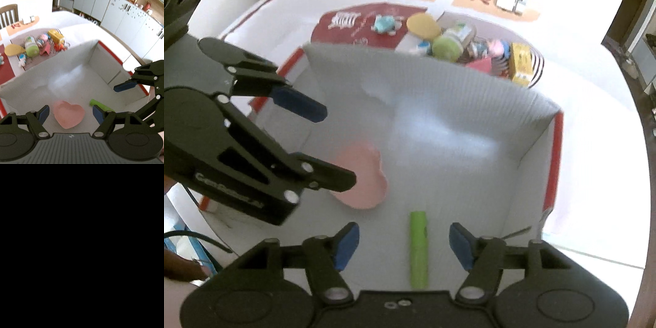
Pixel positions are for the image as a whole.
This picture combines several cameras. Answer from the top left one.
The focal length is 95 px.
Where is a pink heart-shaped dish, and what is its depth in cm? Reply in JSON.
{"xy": [69, 114], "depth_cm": 21.8}
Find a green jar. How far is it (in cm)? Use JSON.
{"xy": [32, 48], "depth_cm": 27.6}
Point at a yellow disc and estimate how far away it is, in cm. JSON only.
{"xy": [13, 49], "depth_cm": 28.4}
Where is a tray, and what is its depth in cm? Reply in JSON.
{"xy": [68, 80], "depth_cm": 28.3}
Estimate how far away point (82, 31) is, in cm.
42.4
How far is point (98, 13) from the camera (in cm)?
165.9
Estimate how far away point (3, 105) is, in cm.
12.8
